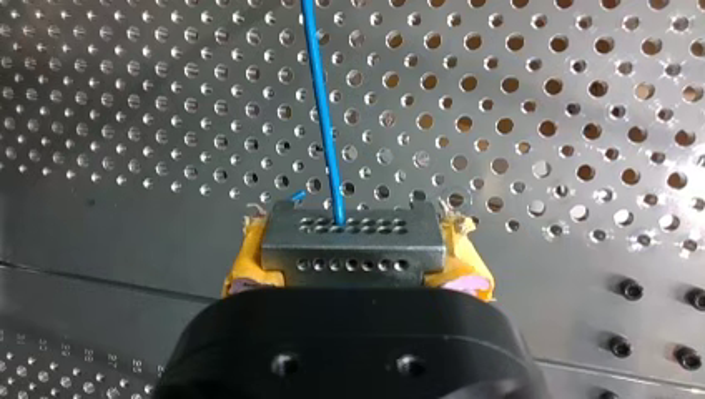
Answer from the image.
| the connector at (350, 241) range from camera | 11.8 cm |
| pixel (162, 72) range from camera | 30.7 cm |
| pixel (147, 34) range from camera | 30.3 cm |
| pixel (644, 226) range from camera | 25.5 cm |
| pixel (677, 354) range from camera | 25.9 cm |
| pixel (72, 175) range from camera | 33.9 cm |
